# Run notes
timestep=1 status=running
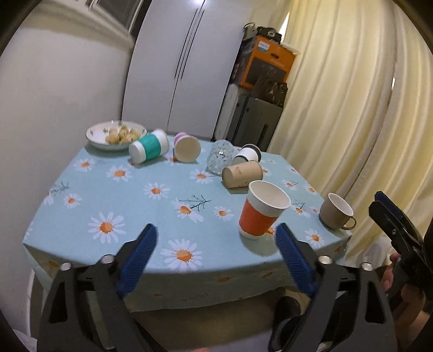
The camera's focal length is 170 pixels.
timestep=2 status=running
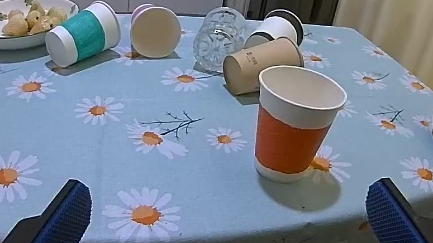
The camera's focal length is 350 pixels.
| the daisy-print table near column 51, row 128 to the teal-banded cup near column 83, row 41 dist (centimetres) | 14.5 |
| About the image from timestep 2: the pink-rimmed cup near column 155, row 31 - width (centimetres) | 7.6 |
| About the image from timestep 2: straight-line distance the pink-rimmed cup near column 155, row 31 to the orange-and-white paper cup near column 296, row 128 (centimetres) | 28.7 |
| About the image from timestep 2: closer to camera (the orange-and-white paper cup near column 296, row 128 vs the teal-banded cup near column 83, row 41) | orange-and-white paper cup |
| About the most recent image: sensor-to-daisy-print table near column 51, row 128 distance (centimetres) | 32.6 |
